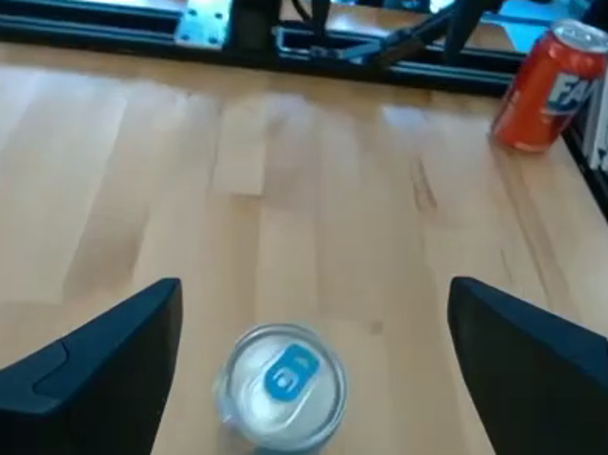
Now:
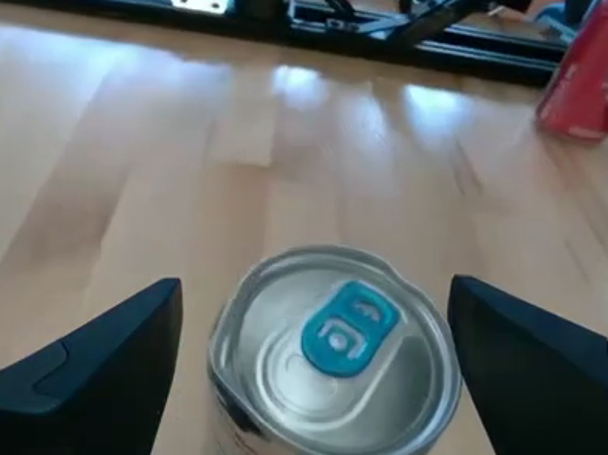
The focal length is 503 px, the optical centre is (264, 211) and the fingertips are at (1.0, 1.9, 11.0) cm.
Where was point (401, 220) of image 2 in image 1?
[367, 238]
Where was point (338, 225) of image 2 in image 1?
[316, 246]
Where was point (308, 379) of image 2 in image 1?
[267, 403]
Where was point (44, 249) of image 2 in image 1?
[91, 280]
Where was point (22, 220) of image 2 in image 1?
[73, 255]
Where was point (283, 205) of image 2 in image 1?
[273, 230]
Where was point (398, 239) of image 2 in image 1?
[364, 255]
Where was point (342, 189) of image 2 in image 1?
[321, 212]
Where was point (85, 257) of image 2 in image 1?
[123, 286]
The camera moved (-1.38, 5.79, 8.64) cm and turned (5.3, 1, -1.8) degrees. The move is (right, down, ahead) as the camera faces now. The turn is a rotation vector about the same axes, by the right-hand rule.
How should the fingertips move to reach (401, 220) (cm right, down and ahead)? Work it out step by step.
Match in image 1: (367, 238)
Lens distortion: small
Corrected for the turn = (367, 238) rotated by (-5.3, -1, 1.8) degrees = (357, 288)
Shift in y = 288 − 220 = 68 px
Pixels from centre = 288 − 211 = 77 px
Depth = (focal length × move down − pixels from centre × move ahead) / shift = (503 × 5.79 − 77 × 8.64) / 68 = (2912.37 − 665.28) / 68 = 2247.09 / 68 = 33.0 cm
Right of the camera = (x − centre x) × depth / focal length = (401 − 264) × 33.0 / 503 = 9.0 cm
Down from the camera = (y − centre y) × depth / focal length = (220 − 211) × 33.0 / 503 = 0.6 cm
From the fingertips = (right, down, depth) − fingertips = (9.0, 0.6, 33.0) − (1.0, 1.9, 11.0) = (8.0, -1.3, 22.0) cm
Would the fingertips close on that exact spot? no
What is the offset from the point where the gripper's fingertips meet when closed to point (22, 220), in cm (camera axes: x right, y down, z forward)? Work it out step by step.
Match in image 1: (73, 255)
Lens distortion: small
Corrected for the turn = (73, 255) rotated by (-5.3, -1, 1.8) degrees = (58, 297)
Shift in y = 297 − 220 = 77 px
Pixels from centre = 297 − 211 = 86 px
Depth = (focal length × move down − pixels from centre × move ahead) / shift = (503 × 5.79 − 86 × 8.64) / 77 = (2912.37 − 743.04) / 77 = 2169.33 / 77 = 28.2 cm
Right of the camera = (x − centre x) × depth / focal length = (22 − 264) × 28.2 / 503 = -13.6 cm
Down from the camera = (y − centre y) × depth / focal length = (220 − 211) × 28.2 / 503 = 0.5 cm
From the fingertips = (right, down, depth) − fingertips = (-13.6, 0.5, 28.2) − (1.0, 1.9, 11.0) = (-14.6, -1.4, 17.2) cm
Would the fingertips close on that exact spot? no
